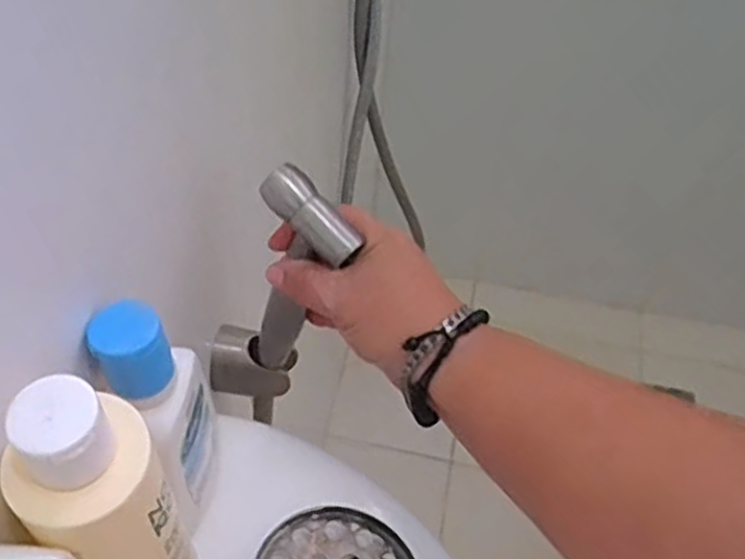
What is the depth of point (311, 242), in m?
0.402
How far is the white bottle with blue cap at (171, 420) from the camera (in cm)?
32.2
